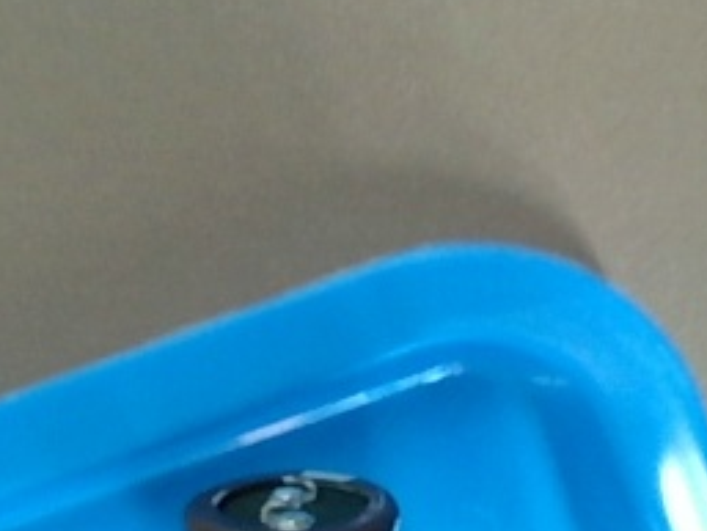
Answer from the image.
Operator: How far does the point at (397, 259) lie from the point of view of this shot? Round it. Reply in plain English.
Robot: About 16 cm.
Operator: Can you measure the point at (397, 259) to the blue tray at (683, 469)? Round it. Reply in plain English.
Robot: Estimated: 5 cm.
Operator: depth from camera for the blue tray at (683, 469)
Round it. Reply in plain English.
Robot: Roughly 15 cm.
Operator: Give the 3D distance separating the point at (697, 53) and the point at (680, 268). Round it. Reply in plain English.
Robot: Just about 4 cm.
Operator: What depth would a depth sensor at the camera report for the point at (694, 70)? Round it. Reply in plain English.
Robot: Somewhere near 18 cm.
